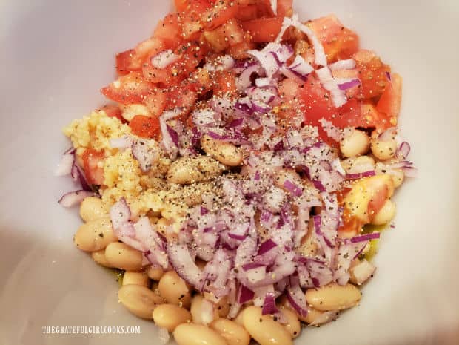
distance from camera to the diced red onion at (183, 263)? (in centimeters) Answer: 17.5 centimeters
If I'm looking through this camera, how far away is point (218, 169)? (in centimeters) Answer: 18.5 centimeters
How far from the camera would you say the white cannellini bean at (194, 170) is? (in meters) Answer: 0.183 meters
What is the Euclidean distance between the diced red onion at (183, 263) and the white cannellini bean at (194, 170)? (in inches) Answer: 1.0 inches
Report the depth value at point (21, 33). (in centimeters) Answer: 17.7 centimeters
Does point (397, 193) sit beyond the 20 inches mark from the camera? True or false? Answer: False
